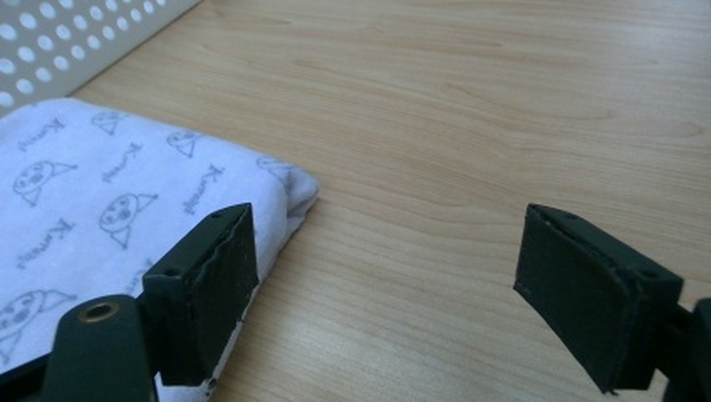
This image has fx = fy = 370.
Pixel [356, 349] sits 143 mm from the camera.
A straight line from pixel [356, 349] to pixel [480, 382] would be 47 mm long.
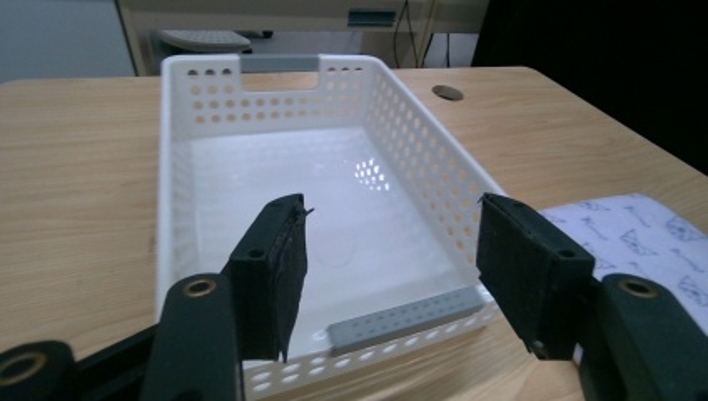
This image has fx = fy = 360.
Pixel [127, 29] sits 1162 mm from the camera.
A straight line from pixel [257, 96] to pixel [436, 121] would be 182 mm long.
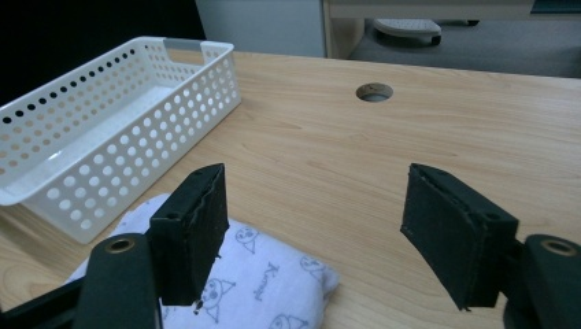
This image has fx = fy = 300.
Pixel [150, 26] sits 1249 mm from the camera.
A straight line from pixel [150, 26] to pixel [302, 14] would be 678 mm long.
